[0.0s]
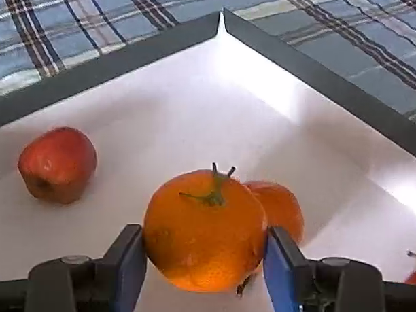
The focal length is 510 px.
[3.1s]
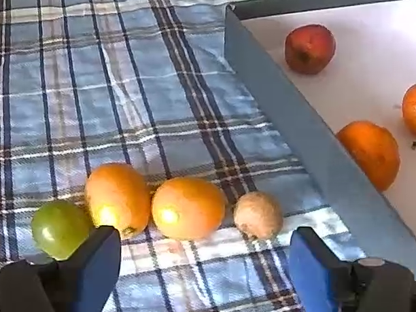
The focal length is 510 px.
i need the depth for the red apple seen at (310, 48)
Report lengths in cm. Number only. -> 32.0
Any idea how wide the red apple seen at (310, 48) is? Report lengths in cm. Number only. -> 3.3
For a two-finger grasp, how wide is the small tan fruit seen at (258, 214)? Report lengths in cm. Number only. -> 2.3
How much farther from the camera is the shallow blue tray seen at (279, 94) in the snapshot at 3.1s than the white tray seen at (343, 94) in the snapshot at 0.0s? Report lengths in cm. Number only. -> 4.6
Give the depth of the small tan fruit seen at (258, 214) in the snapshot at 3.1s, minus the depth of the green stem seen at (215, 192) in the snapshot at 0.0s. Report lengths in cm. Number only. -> 9.6
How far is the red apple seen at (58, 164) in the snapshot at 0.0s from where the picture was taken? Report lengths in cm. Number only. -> 21.0
